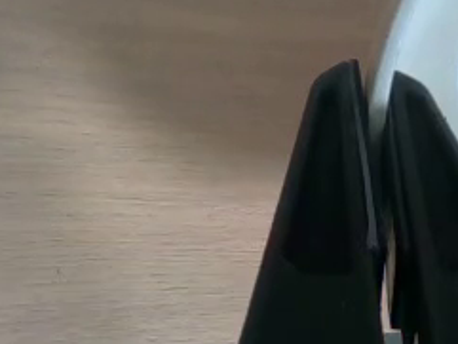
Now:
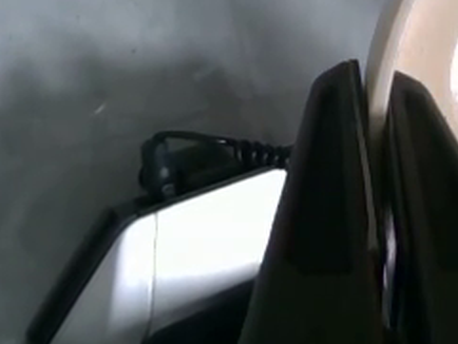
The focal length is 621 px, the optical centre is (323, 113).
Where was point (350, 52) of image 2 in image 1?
hidden
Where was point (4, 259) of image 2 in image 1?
out of view
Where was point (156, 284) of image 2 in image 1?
out of view
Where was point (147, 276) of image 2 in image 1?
out of view
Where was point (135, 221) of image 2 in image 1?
out of view
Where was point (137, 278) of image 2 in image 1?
out of view
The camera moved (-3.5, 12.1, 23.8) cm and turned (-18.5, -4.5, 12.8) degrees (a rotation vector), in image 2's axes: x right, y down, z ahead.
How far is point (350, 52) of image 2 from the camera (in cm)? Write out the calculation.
In image 1: hidden, so can't triangulate
Depth ≈ 85.6 cm
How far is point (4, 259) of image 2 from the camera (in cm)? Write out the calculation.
In image 1: out of view, so can't triangulate
Depth ≈ 66.9 cm
